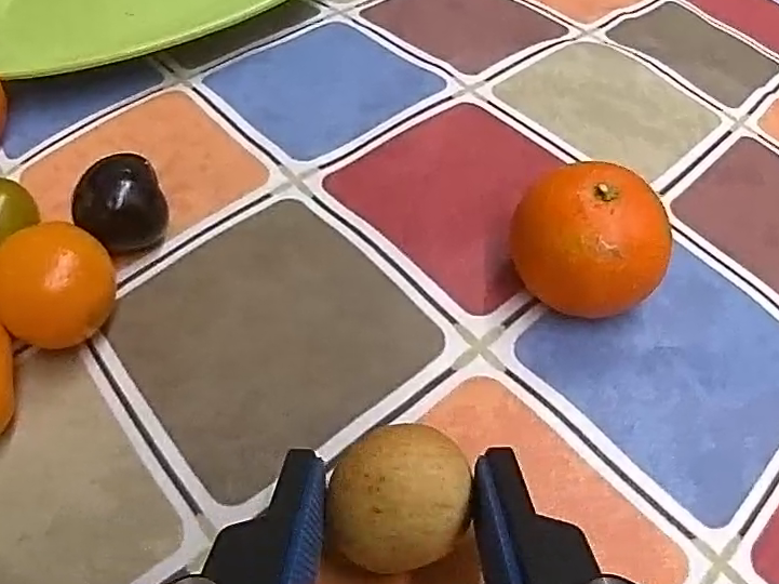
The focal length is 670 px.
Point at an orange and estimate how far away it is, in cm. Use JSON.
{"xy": [590, 233], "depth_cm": 15.0}
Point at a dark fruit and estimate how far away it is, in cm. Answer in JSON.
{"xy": [116, 203], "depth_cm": 16.4}
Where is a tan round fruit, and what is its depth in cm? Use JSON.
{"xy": [403, 481], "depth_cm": 11.1}
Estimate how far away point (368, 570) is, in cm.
12.6
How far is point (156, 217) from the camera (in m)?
0.170
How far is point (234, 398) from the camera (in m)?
0.151
